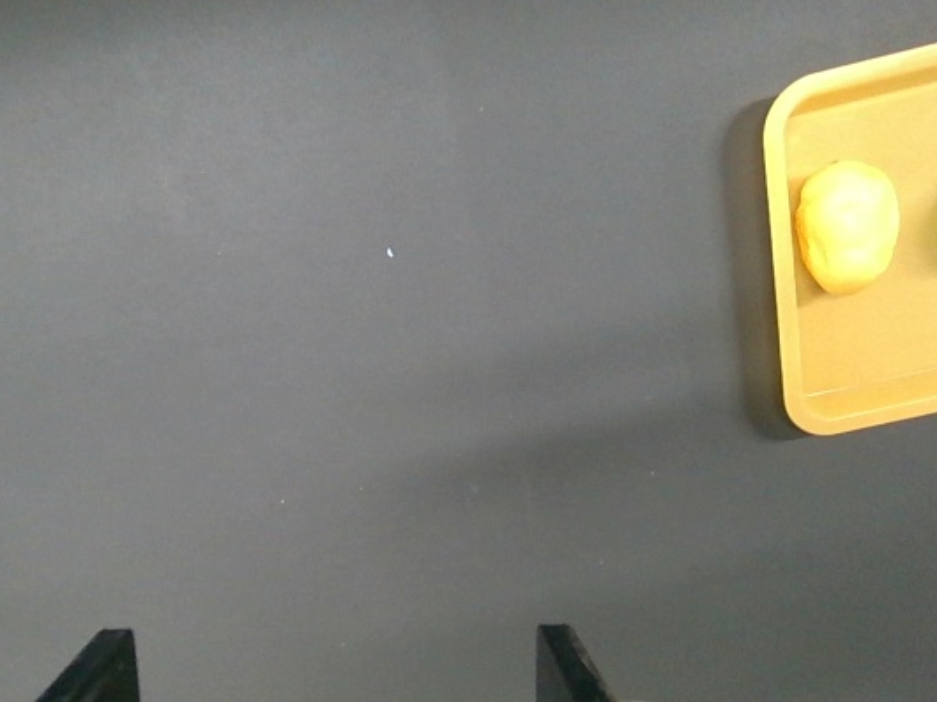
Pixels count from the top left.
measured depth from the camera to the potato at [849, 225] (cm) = 46.9
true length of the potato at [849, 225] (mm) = 92
